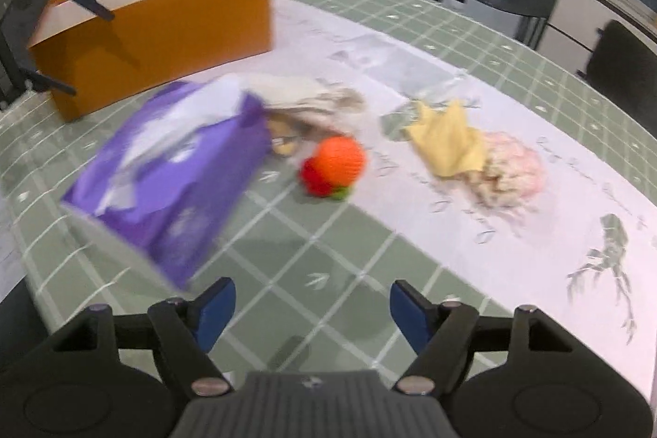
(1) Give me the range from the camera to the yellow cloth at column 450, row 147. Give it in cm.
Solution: 30.6cm
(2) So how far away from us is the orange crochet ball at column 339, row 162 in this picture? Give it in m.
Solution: 0.273m
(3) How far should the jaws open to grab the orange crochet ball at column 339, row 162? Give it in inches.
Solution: 1.6in
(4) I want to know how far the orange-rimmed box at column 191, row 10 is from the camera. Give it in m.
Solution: 0.333m
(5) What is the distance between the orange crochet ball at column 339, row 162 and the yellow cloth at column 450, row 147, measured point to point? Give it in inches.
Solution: 4.5in
